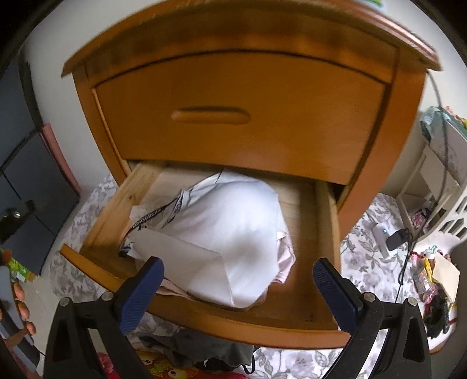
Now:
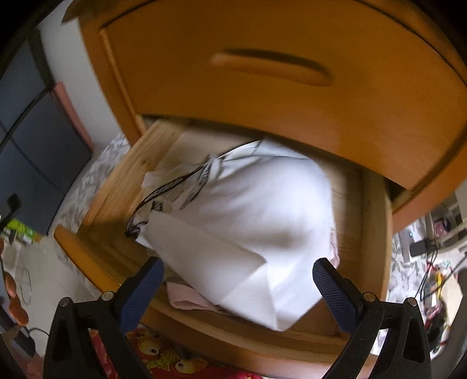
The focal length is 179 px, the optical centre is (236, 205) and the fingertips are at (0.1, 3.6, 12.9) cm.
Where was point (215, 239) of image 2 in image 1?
[185, 244]
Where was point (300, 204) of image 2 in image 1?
[247, 214]
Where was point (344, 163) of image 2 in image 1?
[295, 180]
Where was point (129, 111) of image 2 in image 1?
[117, 157]
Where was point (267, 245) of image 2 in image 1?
[222, 245]
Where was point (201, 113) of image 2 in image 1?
[172, 156]
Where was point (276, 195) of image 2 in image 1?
[227, 209]
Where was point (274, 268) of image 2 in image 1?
[230, 262]
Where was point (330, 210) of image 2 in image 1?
[281, 217]
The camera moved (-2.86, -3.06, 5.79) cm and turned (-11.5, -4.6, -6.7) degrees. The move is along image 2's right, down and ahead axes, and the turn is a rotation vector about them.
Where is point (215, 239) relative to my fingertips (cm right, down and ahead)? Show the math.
Same point in image 1: (185, 244)
Lens distortion: small
Corrected for the turn = (185, 244) rotated by (11.5, 4.6, 6.7) degrees = (199, 202)
Disparity in y = 202 - 239 = -37 px
Pixels from centre = 202 - 205 = -3 px
Depth = (focal length · move down - pixels from centre · move ahead) / disparity = (179 · (-3.06) - (-3) · 5.79) / (-37) = (-547.74 - (-17.37)) / (-37) = -530.37 / (-37) = 14.3 cm
Right of the camera = (x - centre x) · depth / focal length = (215 - 236) · 14.3 / 179 = -1.7 cm
Down from the camera = (y - centre y) · depth / focal length = (239 - 205) · 14.3 / 179 = 2.7 cm
Offset = (right, down, depth) - fingertips = (-1.7, 2.7, 14.3) - (0.1, 3.6, 12.9) = (-1.8, -0.9, 1.4) cm
If I closed now, would that point be between the fingertips? no
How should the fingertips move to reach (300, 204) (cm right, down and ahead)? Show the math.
Same point in image 1: (247, 214)
Lens distortion: too large to triangulate
Depth ≈ 16.4 cm
Right of the camera ≈ 6.1 cm
Down from the camera ≈ -0.1 cm
Offset = (right, down, depth) - fingertips = (6.1, -0.1, 16.4) - (0.1, 3.6, 12.9) = (6.0, -3.7, 3.5) cm
If I closed now, would that point be between the fingertips? no
